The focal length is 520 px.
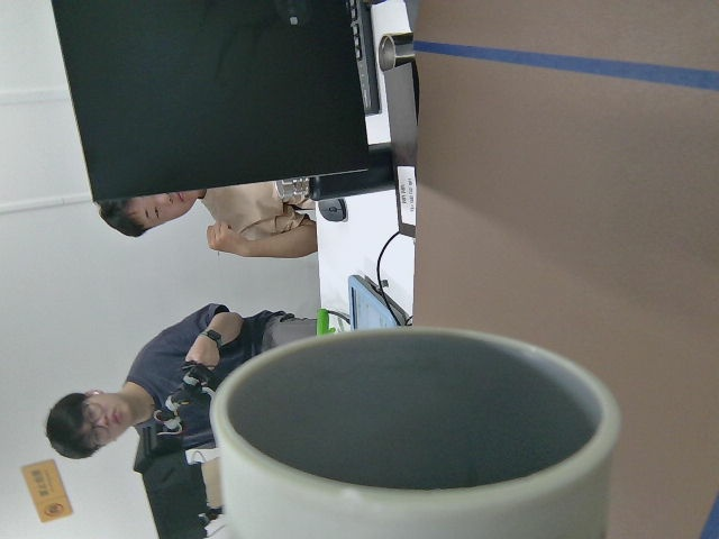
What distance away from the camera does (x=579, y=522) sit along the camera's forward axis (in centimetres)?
10.2

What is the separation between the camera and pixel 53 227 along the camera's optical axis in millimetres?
2194

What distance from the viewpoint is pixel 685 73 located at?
313 millimetres

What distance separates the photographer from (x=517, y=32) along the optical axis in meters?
0.449

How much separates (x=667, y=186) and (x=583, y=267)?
8.6cm

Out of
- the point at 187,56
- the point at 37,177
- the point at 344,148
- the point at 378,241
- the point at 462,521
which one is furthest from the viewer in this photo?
the point at 37,177

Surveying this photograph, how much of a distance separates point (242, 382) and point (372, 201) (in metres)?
0.869

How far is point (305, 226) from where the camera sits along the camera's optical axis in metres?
1.529

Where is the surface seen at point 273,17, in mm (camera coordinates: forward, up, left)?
(535, 258, 90)

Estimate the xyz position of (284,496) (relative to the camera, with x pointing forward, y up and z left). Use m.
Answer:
(0.088, -0.039, 0.013)

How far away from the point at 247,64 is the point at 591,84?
32.7cm

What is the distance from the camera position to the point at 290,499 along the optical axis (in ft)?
0.287

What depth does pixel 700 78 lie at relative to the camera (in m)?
0.304

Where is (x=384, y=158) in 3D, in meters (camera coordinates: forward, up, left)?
(0.696, 0.146, -0.032)

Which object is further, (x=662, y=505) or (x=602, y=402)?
(x=662, y=505)

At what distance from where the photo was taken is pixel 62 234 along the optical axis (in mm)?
2216

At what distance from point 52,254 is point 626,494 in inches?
95.18

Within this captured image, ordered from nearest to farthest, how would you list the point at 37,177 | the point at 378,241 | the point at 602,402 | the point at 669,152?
the point at 602,402
the point at 669,152
the point at 378,241
the point at 37,177

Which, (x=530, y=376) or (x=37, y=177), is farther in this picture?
(x=37, y=177)

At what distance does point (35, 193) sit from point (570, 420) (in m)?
2.445

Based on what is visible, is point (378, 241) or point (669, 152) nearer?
point (669, 152)

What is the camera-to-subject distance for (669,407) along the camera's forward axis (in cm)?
32.9

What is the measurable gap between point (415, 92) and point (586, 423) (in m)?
0.554
